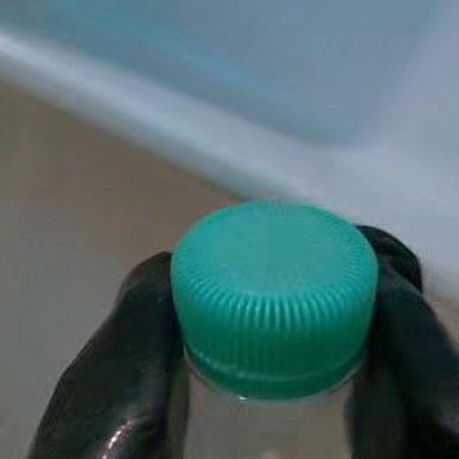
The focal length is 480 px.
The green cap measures 28 mm across.
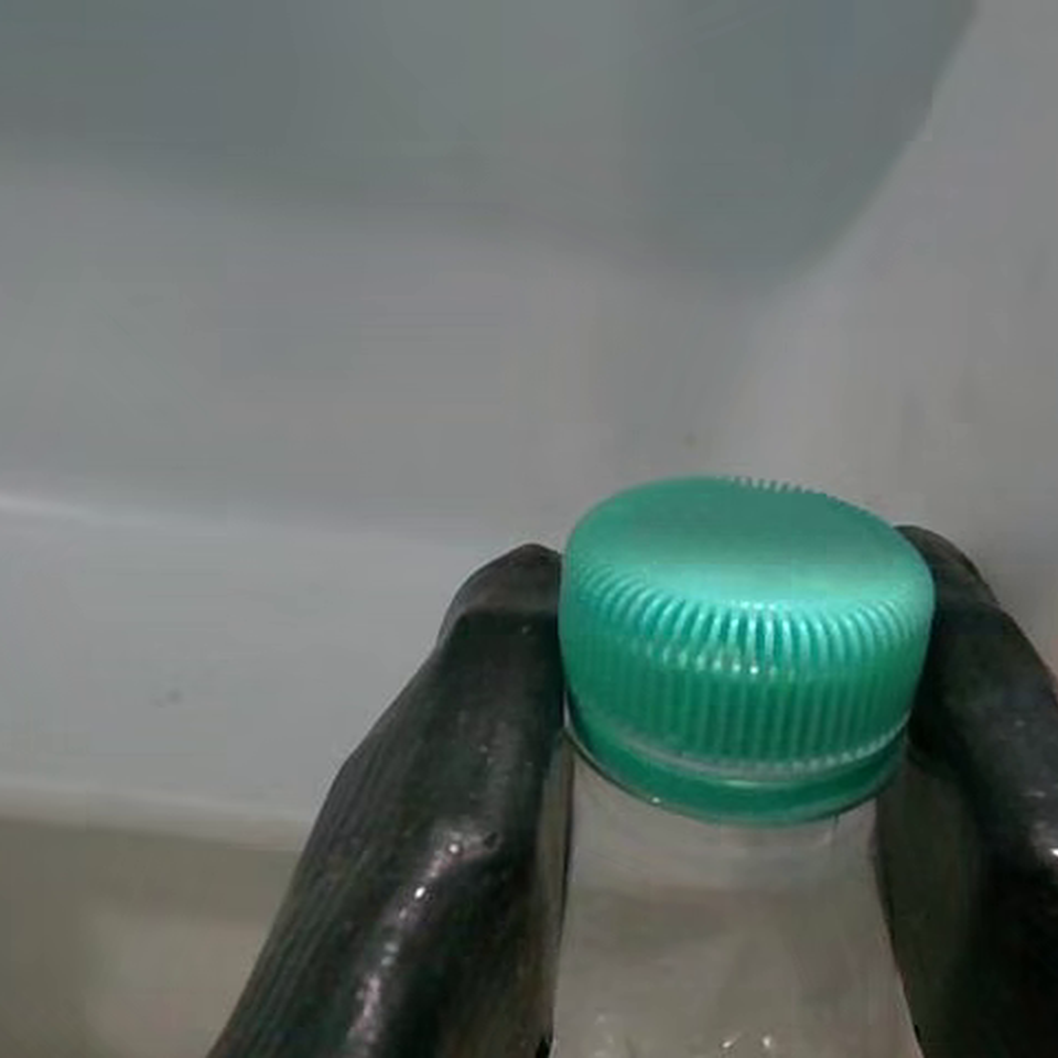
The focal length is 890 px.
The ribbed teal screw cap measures 28 mm across.
